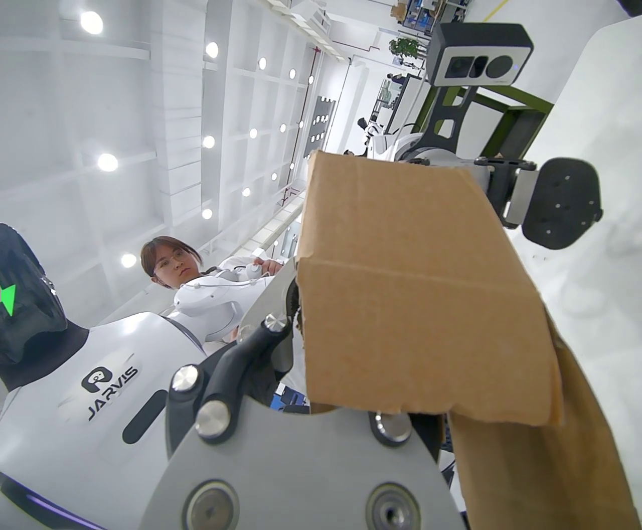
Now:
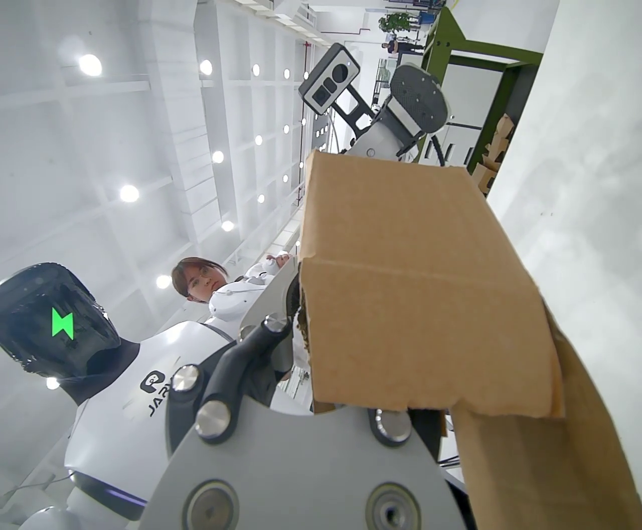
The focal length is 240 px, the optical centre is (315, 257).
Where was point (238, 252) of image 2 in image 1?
[214, 242]
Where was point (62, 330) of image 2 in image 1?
[1, 303]
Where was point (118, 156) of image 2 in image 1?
[101, 121]
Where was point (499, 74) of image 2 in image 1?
[500, 114]
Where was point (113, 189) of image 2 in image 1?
[90, 155]
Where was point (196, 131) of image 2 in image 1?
[190, 112]
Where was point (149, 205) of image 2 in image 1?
[127, 178]
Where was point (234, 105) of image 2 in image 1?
[235, 94]
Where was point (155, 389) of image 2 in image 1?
[99, 389]
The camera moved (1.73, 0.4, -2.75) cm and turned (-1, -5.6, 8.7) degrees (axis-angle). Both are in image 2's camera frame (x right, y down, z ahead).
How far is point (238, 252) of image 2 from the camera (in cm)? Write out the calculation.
In image 1: (214, 242)
Lens distortion: small
With the camera's turn undone = (214, 242) rotated by (1, 5.6, -8.7) degrees = (239, 252)
Shift in x = 239 - 238 = 1 px, too small to triangulate
Depth by eye ≈ 542.1 cm
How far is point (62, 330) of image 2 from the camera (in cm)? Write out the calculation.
In image 1: (1, 303)
Lens distortion: too large to triangulate
Depth by eye ≈ 37.2 cm
